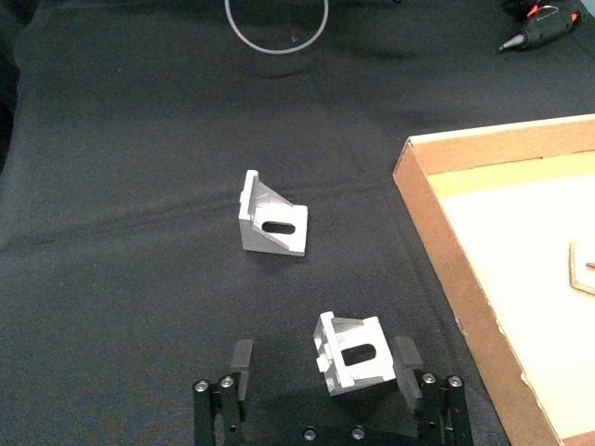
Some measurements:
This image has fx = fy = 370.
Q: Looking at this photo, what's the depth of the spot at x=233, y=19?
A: I'd say 0.368 metres.
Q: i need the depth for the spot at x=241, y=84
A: Roughly 0.320 metres from the viewpoint.
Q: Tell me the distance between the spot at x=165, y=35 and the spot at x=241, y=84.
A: Looks like 0.100 metres.
